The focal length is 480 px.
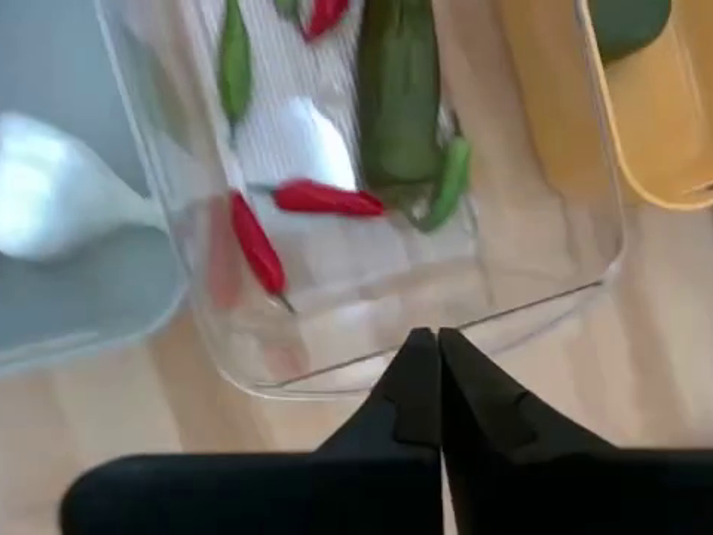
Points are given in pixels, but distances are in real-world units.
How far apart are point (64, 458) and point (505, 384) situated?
0.238 meters

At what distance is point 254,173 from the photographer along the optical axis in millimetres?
246

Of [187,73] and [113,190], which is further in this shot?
[187,73]

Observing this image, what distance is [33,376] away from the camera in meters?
0.232

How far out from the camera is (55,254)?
7.77 inches

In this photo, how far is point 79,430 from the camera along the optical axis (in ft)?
0.775

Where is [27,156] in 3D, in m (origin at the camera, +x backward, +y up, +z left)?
(-0.185, 0.041, 0.120)

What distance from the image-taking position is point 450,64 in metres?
0.262

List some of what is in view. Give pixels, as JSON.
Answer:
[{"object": "clear tray", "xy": [192, 223]}]

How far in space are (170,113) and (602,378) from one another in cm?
28.3

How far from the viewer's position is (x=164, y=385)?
0.795 feet

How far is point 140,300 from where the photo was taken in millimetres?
235

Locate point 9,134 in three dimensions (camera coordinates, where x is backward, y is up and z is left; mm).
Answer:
(-191, 50, 131)

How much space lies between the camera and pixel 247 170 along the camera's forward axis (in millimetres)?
246

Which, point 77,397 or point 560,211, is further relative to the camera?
point 560,211

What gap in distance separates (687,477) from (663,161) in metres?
0.309

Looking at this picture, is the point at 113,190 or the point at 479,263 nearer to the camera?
the point at 113,190

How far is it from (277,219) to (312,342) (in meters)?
0.066
